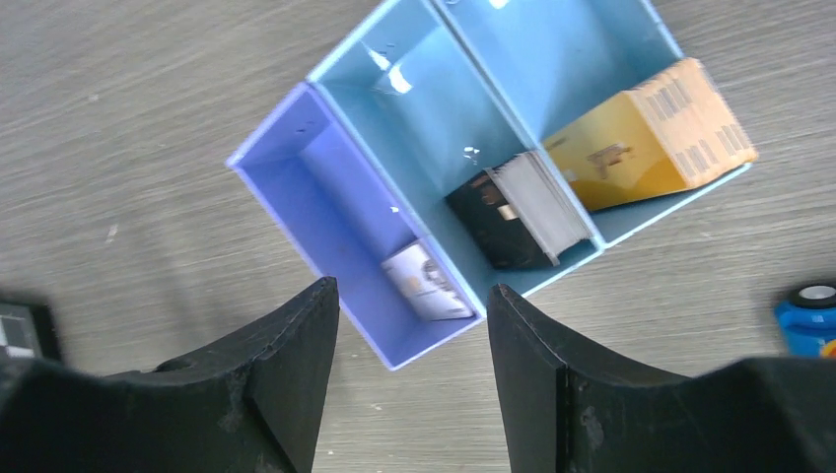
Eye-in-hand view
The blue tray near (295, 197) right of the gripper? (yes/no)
no
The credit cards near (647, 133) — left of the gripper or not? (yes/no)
no
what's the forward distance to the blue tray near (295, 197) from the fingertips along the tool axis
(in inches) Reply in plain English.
Around 5.0 inches to go.
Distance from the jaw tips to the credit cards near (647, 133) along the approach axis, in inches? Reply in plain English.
3.3 inches more.
